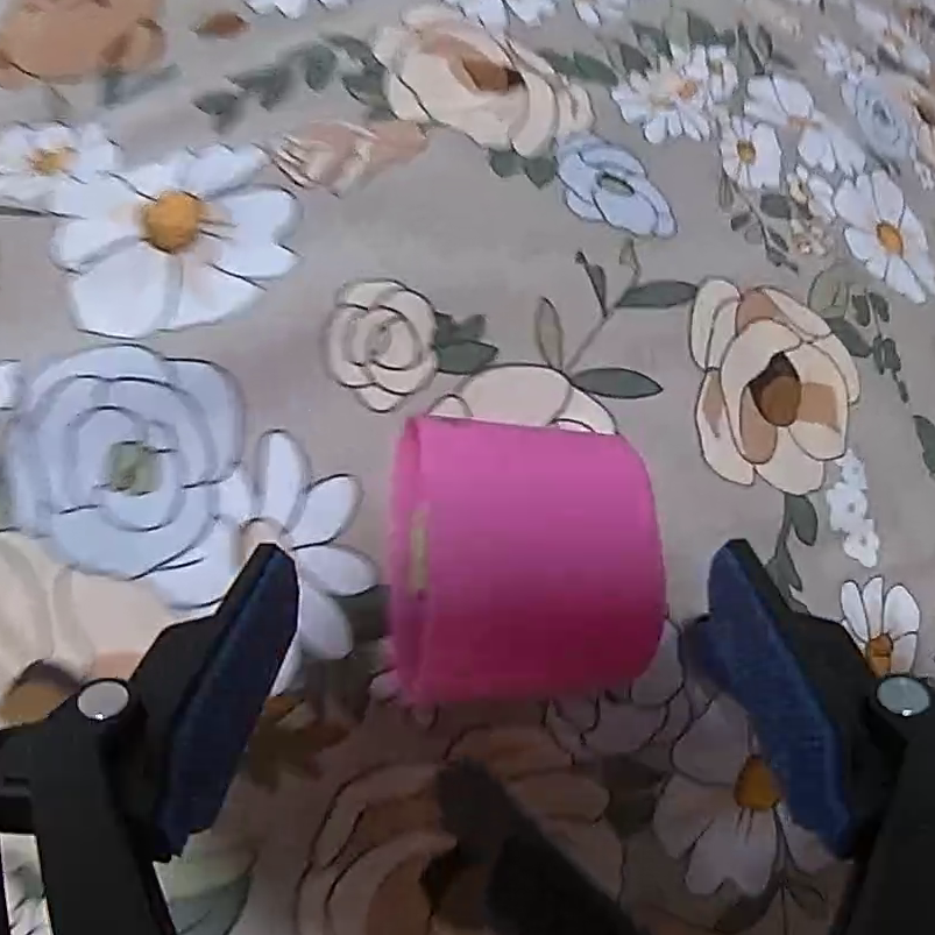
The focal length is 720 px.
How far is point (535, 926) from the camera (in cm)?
14.4
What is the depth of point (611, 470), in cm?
16.0
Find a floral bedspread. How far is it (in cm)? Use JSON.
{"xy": [158, 83], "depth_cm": 21.9}
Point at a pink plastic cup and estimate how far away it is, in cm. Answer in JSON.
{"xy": [526, 559], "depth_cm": 14.1}
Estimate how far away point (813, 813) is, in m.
0.066
